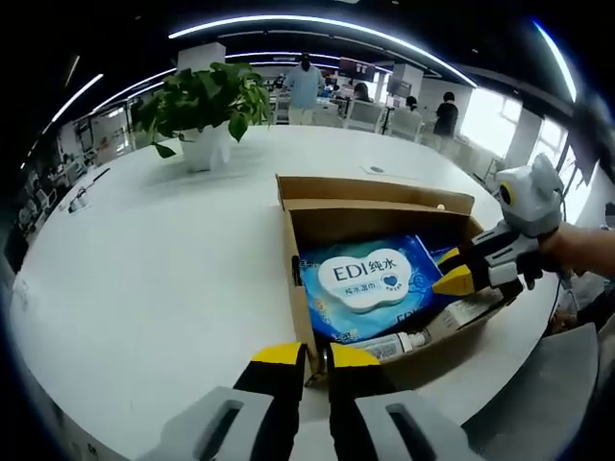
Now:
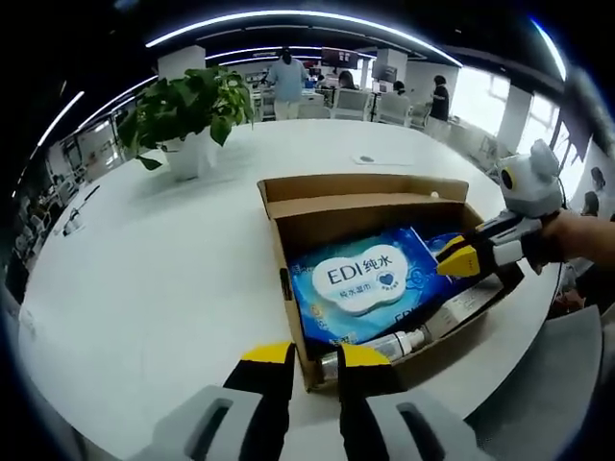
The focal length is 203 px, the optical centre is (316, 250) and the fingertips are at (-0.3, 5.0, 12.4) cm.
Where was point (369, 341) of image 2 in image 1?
[370, 339]
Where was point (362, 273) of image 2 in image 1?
[368, 273]
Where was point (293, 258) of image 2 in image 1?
[303, 251]
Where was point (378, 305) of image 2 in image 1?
[381, 304]
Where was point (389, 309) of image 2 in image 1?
[392, 309]
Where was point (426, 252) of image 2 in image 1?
[428, 259]
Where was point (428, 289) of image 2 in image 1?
[429, 294]
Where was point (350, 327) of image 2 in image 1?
[352, 324]
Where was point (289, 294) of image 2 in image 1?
[299, 281]
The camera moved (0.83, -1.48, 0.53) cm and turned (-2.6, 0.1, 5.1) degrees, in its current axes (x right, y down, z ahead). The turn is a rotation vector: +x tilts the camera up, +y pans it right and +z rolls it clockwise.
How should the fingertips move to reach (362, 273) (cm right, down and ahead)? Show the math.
In image 1: (368, 273)
Lens distortion: small
With the camera's turn undone = (368, 273) rotated by (2.6, -0.1, -5.1) degrees = (369, 259)
Disparity in y = 259 - 273 = -14 px
Pixels from centre = 259 - 250 = 9 px
Depth = (focal length * move down - pixels from centre * move ahead) / disparity = (203 * (-1.48) - 9 * 0.53) / (-14) = (-300.44 - 4.77) / (-14) = -305.21 / (-14) = 21.8 cm
Right of the camera = (x - centre x) * depth / focal length = (362 - 316) * 21.8 / 203 = 4.9 cm
Down from the camera = (y - centre y) * depth / focal length = (273 - 250) * 21.8 / 203 = 2.5 cm
From the fingertips = (right, down, depth) - fingertips = (4.9, 2.5, 21.8) - (-0.3, 5.0, 12.4) = (5.2, -2.5, 9.4) cm
Between the fingers? no
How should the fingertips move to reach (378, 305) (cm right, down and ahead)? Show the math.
In image 1: (381, 304)
Lens distortion: small
With the camera's turn undone = (381, 304) rotated by (2.6, -0.1, -5.1) degrees = (384, 288)
Disparity in y = 288 - 305 = -17 px
Pixels from centre = 288 - 250 = 38 px
Depth = (focal length * move down - pixels from centre * move ahead) / disparity = (203 * (-1.48) - 38 * 0.53) / (-17) = (-300.44 - 20.14) / (-17) = -320.58 / (-17) = 18.9 cm
Right of the camera ~ 6.0 cm
Down from the camera ~ 5.4 cm
From the fingertips = (right, down, depth) - fingertips = (6.0, 5.4, 18.9) - (-0.3, 5.0, 12.4) = (6.3, 0.4, 6.5) cm
Between the fingers? no
